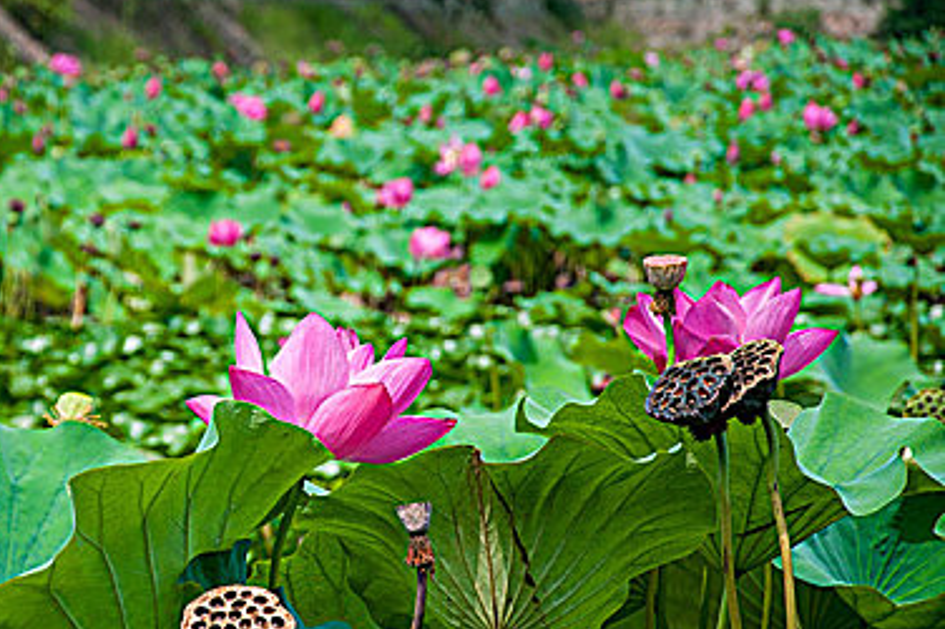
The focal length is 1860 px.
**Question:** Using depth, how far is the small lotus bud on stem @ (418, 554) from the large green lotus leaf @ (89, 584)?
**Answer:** 0.31 m

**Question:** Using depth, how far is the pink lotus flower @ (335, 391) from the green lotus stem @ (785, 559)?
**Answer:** 0.43 m

